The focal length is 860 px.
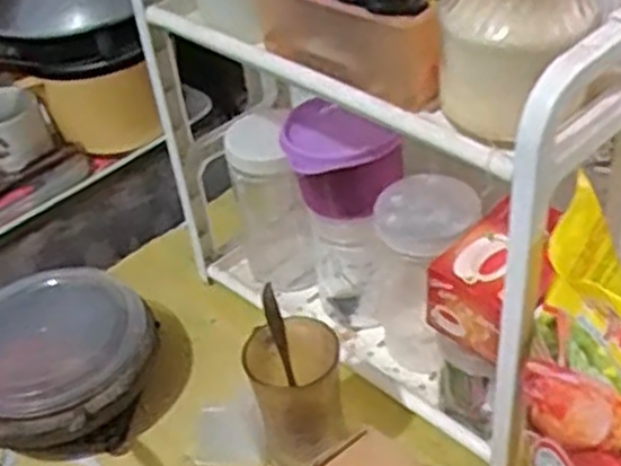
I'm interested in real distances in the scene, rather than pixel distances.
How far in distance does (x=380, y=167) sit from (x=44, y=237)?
0.45 meters

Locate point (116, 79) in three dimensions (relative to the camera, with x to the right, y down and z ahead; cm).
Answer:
(-22.8, -18.0, 102.8)

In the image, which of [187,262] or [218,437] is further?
[187,262]

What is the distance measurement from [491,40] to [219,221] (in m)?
0.57

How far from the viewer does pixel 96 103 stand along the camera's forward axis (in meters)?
1.07

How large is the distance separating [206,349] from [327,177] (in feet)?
0.73

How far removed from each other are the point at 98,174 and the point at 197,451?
1.330 ft

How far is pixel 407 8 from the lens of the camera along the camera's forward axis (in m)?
0.59

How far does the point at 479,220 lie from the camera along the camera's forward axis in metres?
0.70

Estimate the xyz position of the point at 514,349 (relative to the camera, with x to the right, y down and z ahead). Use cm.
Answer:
(14.4, 8.2, 59.9)

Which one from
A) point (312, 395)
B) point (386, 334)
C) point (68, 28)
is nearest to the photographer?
point (312, 395)

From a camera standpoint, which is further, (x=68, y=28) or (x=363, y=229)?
(x=68, y=28)

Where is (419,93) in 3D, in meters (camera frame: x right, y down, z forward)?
(0.078, -0.099, 0.610)

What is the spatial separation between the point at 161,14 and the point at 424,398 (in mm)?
421

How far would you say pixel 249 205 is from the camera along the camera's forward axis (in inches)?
35.44

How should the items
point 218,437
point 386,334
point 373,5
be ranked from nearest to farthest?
point 373,5 < point 218,437 < point 386,334

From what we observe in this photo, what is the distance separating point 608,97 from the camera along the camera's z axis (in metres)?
0.56

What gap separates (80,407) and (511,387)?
36.4cm

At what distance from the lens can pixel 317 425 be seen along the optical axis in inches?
27.44

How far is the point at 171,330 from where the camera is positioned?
886 millimetres

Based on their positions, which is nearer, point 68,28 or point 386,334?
point 386,334

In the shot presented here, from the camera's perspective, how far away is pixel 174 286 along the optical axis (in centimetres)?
97.6

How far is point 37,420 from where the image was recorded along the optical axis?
749 millimetres
